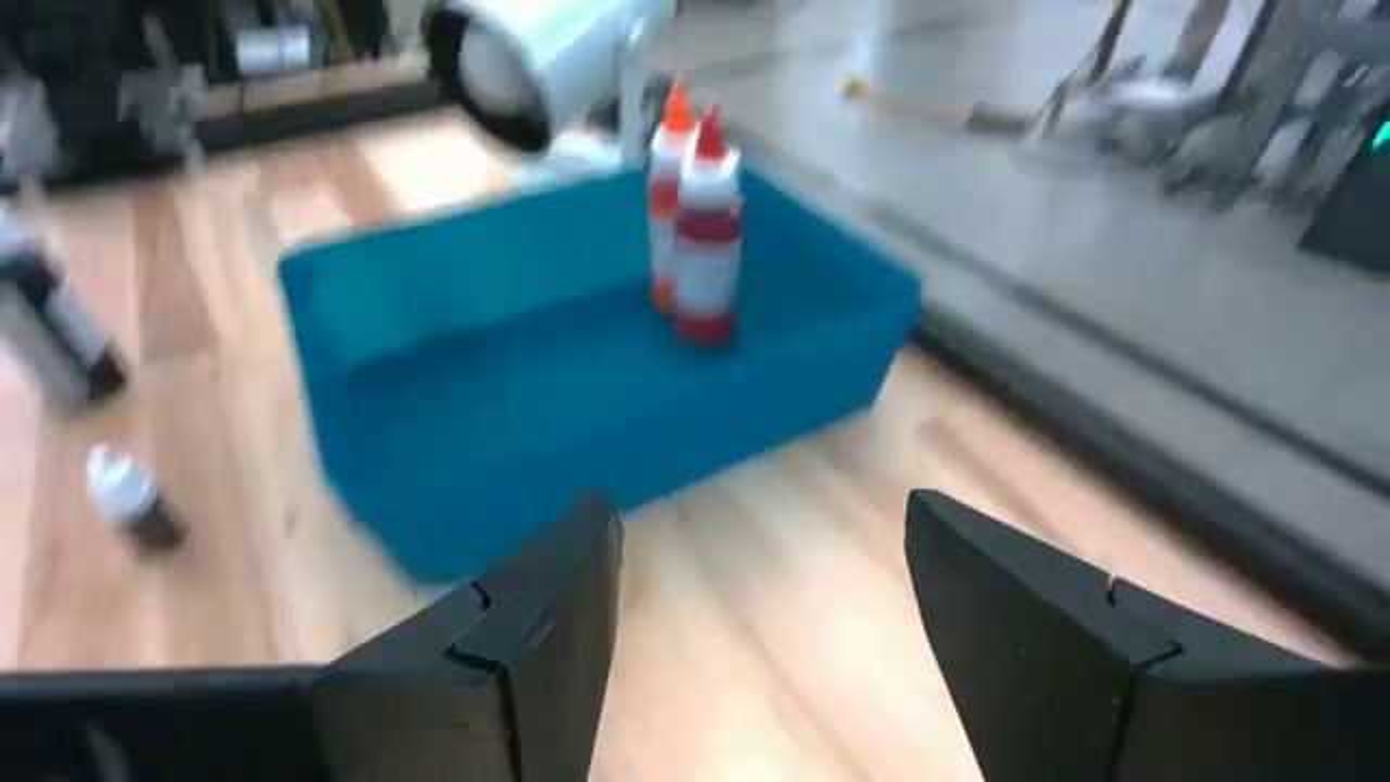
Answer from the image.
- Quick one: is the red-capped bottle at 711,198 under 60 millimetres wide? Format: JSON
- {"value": true}
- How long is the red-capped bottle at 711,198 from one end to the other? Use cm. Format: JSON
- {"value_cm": 11.9}
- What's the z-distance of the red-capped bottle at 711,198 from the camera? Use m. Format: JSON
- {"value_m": 0.335}
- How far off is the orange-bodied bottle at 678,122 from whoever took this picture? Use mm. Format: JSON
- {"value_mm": 352}
